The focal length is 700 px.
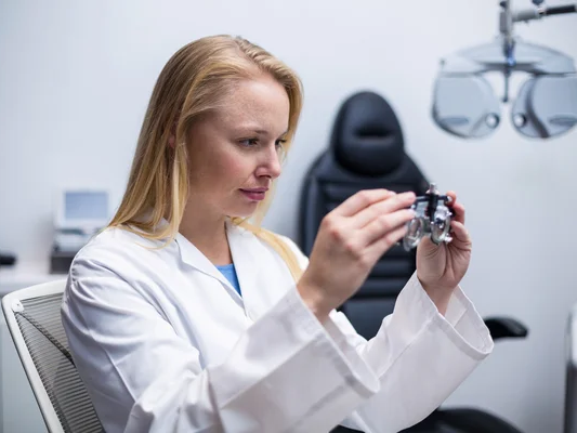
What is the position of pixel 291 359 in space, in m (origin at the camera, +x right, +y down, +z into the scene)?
(0.00, 0.18, 0.88)

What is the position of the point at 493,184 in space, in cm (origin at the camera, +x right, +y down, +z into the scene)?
(80, -12, 274)

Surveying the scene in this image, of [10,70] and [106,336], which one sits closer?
[106,336]

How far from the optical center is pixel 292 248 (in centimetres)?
152

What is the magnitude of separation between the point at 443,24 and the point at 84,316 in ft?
6.69

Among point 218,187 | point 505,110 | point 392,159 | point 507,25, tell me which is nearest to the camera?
point 218,187

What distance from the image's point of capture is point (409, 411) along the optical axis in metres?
1.20

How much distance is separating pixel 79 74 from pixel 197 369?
1.64 metres

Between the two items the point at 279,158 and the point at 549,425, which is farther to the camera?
the point at 549,425

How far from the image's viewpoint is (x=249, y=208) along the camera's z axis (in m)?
1.23

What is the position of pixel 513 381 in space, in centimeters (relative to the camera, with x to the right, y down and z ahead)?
(91, 67, 286)

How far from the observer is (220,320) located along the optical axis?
1202 millimetres

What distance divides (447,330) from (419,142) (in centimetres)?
162

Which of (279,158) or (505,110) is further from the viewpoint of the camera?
(505,110)

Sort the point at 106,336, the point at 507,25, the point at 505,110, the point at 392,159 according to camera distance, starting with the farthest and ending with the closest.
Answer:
the point at 505,110 > the point at 392,159 > the point at 507,25 > the point at 106,336

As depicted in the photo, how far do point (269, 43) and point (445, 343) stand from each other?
161cm

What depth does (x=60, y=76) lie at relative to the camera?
236 centimetres

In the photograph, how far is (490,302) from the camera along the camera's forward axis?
9.20 feet

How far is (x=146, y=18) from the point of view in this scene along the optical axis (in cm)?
240

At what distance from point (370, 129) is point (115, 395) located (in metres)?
1.50

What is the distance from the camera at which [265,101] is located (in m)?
1.21

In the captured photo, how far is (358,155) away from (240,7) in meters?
0.70

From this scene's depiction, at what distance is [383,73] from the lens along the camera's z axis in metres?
2.62
